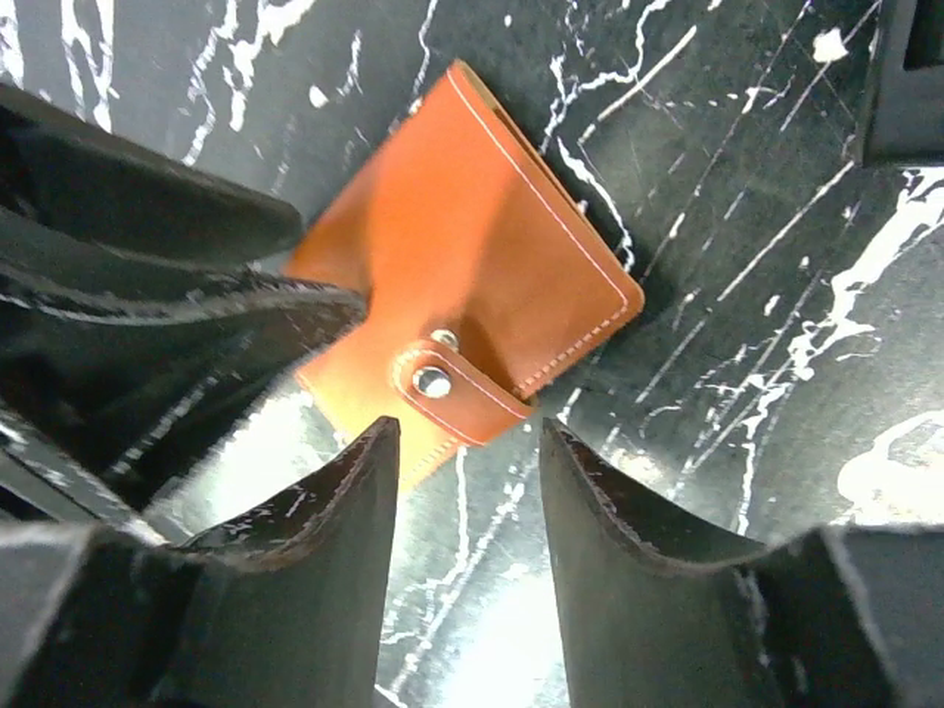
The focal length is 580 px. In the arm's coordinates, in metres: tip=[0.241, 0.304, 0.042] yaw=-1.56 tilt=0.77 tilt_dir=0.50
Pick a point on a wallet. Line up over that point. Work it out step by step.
Wallet: at (493, 286)
Spot straight below the gripper: (488, 423)
Gap right in the image ≈ 0.001 m
Gap up in the image ≈ 0.037 m
Image right, in the arm's axes = (cos(yaw), sin(yaw)) = (cos(-1.56), sin(-1.56)) = (0.011, -1.000)
Image up, in the arm's axes = (-sin(yaw), cos(yaw)) = (1.000, 0.011)
Move = gap right · image right + gap up · image up = 0.001 · (0.011, -1.000) + 0.037 · (1.000, 0.011) = (0.037, -0.001) m
Goal = tip + move = (0.241, 0.304) + (0.037, -0.001) = (0.278, 0.303) m
Distance to move = √(0.037² + (-0.001)²) = 0.037 m
Lined up before moving (within 0.02 m)? 0.037 ≥ 0.02, so no
